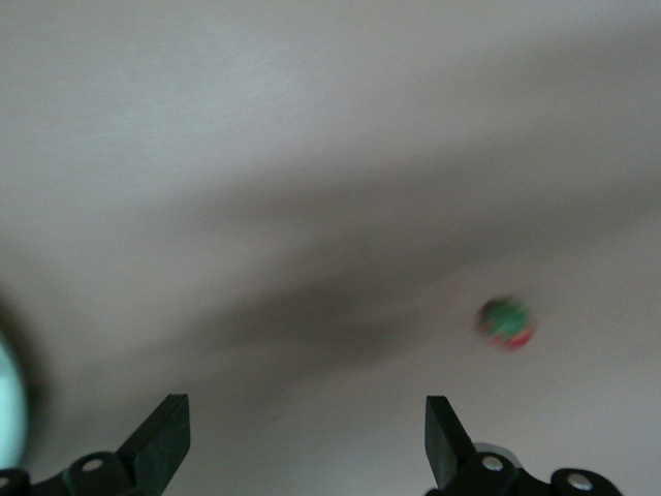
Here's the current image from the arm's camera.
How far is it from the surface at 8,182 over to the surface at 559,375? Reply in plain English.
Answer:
As the crow flies, the surface at 8,182 to the surface at 559,375 is 38.8 cm.
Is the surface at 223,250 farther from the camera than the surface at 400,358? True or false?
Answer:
false
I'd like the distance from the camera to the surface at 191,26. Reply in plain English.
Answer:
The range from the camera to the surface at 191,26 is 21.3 cm.
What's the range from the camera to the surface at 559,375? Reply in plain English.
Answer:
Along the camera's viewing axis, the surface at 559,375 is 30.8 cm out.
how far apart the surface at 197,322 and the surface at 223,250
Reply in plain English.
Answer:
distance from the surface at 197,322 to the surface at 223,250 is roughly 5.0 cm
